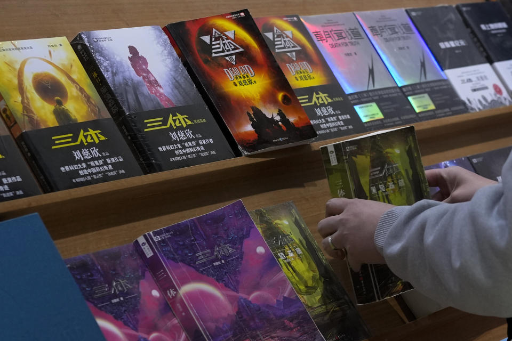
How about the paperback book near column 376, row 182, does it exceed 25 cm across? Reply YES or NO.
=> NO
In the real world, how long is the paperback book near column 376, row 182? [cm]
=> 22.7 cm
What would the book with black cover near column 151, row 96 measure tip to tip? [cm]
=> 21.8 cm
